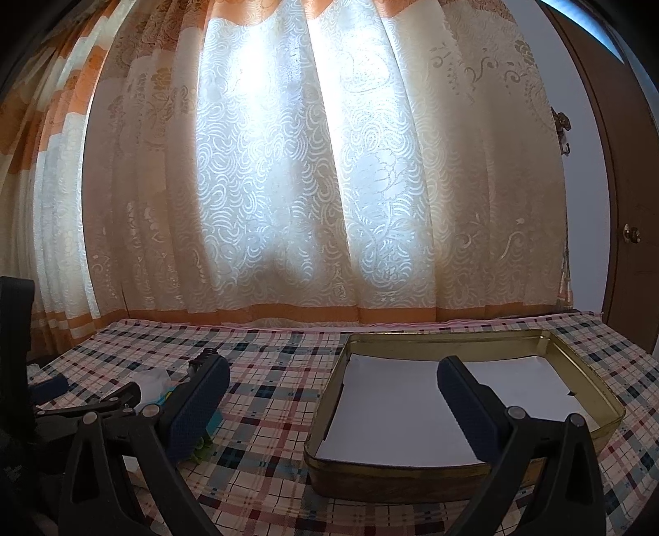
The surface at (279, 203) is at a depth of 42.7 cm.
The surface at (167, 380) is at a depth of 26.5 cm.
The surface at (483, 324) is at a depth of 39.7 cm.
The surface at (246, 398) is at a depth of 26.6 cm.
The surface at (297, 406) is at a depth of 25.6 cm.
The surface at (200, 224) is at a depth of 41.1 cm.
